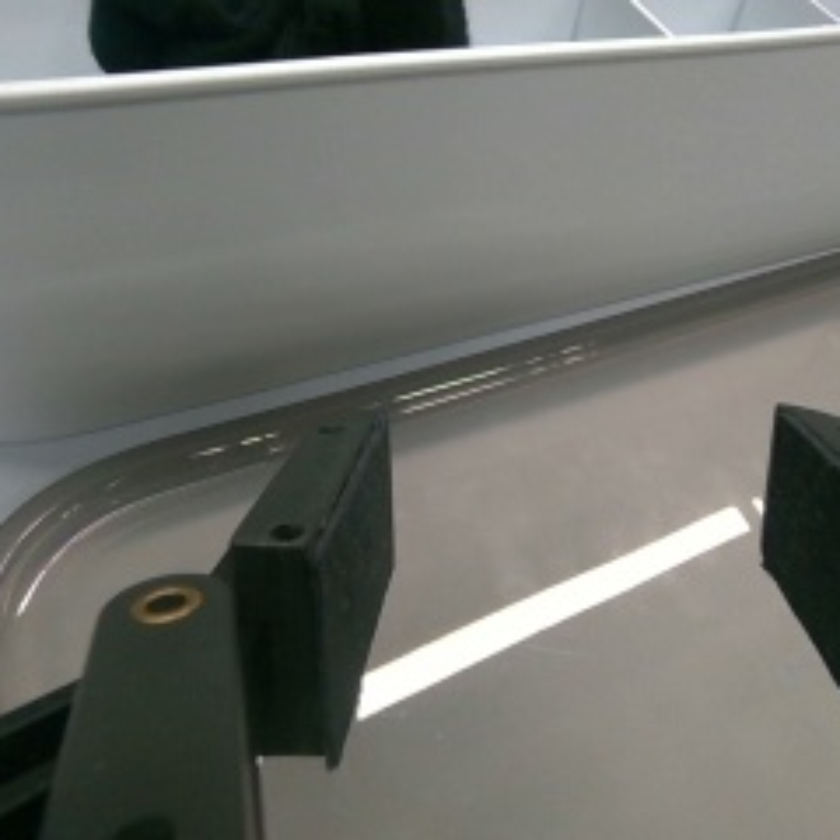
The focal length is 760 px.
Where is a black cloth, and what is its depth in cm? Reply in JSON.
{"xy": [148, 33], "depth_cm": 12.0}
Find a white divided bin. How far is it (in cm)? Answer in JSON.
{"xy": [82, 250], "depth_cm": 11.2}
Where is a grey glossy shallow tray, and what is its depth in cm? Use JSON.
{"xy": [638, 712], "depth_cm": 13.9}
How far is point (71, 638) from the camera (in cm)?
12.7
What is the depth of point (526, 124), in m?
0.131
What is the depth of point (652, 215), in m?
0.172
